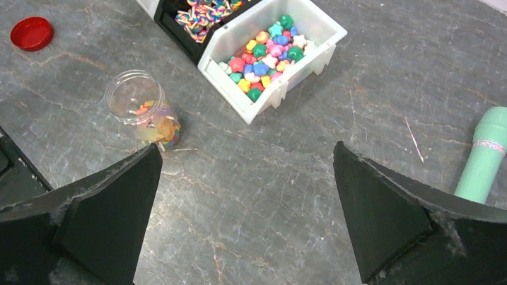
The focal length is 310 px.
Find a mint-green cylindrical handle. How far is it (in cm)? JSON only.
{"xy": [495, 133], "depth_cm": 40.1}
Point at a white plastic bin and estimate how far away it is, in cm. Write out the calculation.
Pixel: (287, 1)
Edge pixels: (218, 91), (320, 10)
Apparent size = √((320 - 218)² + (91 - 10)²) = 130 px
Actual size ≈ 18.8 cm
Distance from the camera = focal length · actual size / apparent size = 310 · 18.8 / 130 = 44.8 cm
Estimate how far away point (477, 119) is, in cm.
45.0
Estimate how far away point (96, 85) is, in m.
0.48
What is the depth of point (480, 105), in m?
0.46
